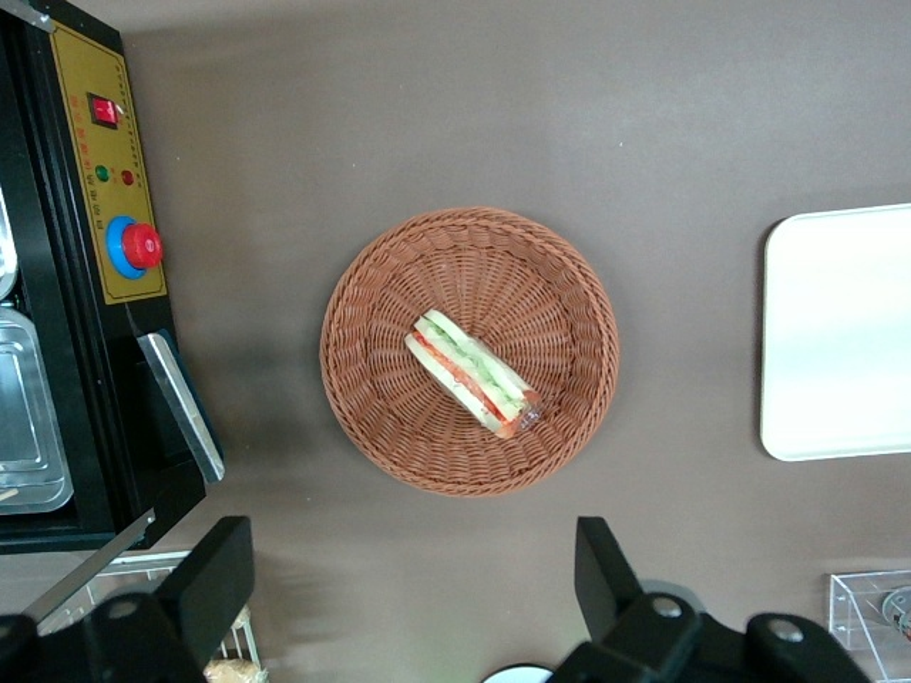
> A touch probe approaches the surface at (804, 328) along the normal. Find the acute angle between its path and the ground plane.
~90°
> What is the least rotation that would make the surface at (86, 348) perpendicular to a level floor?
~33°
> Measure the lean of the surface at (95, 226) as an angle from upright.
~3°
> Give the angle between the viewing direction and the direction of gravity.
~13°
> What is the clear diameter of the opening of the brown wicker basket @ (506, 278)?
~0.273 meters
